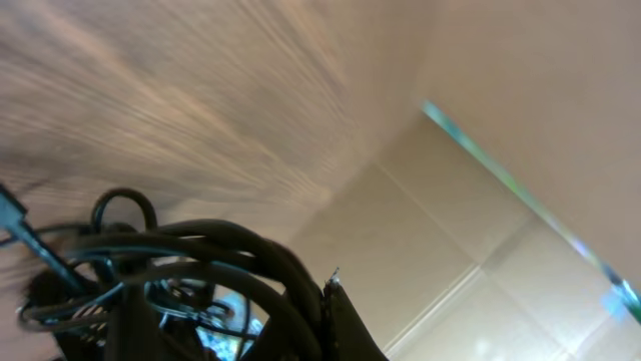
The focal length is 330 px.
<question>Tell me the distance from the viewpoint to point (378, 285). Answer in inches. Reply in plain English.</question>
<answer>The z-distance from the camera to point (378, 285) is 37.8 inches.</answer>
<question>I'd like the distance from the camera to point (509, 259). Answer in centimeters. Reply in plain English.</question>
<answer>The depth of point (509, 259) is 91.1 centimeters.</answer>
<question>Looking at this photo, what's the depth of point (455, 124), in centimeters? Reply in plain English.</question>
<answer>Point (455, 124) appears at a camera distance of 93.8 centimeters.</answer>
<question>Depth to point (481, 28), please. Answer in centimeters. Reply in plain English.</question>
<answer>Relative to the camera, point (481, 28) sits at a depth of 54.0 centimeters.</answer>
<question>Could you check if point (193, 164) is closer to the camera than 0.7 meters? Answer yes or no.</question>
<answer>yes</answer>
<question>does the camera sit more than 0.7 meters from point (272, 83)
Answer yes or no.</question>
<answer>no</answer>
